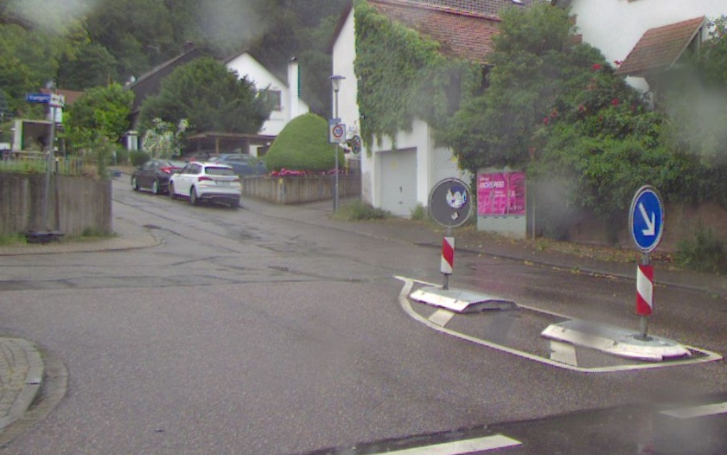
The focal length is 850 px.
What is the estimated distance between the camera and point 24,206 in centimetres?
1761

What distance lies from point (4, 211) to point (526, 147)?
37.6ft

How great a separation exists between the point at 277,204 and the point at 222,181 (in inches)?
111

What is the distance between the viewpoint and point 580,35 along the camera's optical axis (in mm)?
21961

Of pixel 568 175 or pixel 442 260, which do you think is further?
pixel 568 175

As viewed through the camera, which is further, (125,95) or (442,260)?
(125,95)

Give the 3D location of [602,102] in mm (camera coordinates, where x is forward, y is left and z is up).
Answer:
(19366, -5532, 2781)

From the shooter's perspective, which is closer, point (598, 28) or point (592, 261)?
point (592, 261)

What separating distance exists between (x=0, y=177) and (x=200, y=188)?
14115mm

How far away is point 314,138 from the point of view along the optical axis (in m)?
34.3

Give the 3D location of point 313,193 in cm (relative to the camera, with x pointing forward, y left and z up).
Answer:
(3256, 189, 128)

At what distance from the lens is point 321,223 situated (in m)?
23.7

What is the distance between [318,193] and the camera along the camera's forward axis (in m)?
32.3

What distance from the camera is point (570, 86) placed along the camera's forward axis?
791 inches

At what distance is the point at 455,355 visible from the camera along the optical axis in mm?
11651

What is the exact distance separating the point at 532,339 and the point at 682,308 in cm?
155

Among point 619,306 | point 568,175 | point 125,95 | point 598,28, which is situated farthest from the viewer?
point 125,95

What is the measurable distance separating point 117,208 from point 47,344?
680 inches

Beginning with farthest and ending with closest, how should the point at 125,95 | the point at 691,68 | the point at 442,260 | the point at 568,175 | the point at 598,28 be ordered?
1. the point at 125,95
2. the point at 598,28
3. the point at 568,175
4. the point at 691,68
5. the point at 442,260

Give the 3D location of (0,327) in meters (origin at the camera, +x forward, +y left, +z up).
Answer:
(8.47, 3.51, -0.93)

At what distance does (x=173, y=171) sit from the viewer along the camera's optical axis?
33193 mm

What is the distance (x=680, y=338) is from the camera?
8631mm

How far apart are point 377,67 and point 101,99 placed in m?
40.2
